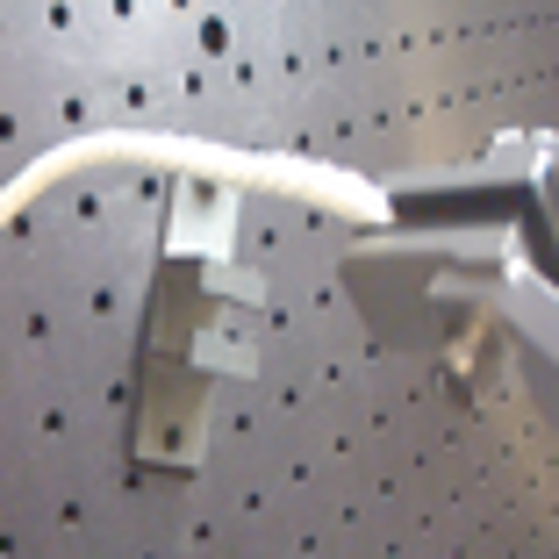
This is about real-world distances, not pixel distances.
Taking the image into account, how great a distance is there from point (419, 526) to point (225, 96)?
18.6 centimetres

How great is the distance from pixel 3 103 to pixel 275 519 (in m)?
0.162

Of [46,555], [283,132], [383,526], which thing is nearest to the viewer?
[46,555]

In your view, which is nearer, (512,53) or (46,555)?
(46,555)

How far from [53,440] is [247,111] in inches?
4.69

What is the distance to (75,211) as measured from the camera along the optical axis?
0.794ft

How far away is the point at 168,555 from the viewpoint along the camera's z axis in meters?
0.266

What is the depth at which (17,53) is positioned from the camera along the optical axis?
0.227m

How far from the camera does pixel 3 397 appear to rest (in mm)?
226

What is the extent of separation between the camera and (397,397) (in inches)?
13.66

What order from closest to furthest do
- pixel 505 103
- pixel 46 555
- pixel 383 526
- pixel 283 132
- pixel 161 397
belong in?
pixel 46 555 → pixel 161 397 → pixel 283 132 → pixel 383 526 → pixel 505 103

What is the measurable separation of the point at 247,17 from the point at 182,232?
0.239 feet

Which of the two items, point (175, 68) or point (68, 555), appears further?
point (175, 68)

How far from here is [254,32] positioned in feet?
0.951

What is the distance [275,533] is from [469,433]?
0.133 meters

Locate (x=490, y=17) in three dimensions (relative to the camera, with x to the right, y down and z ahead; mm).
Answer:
(118, -108, 399)

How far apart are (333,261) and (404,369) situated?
61 millimetres

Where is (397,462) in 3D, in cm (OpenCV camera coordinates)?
(5.6, 6.4, 34.8)

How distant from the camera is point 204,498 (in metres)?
0.277

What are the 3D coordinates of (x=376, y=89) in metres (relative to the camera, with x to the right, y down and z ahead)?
(0.044, -0.064, 0.336)

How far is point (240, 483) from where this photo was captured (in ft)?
0.943

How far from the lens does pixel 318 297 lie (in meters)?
0.322

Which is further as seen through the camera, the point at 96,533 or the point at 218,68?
the point at 218,68
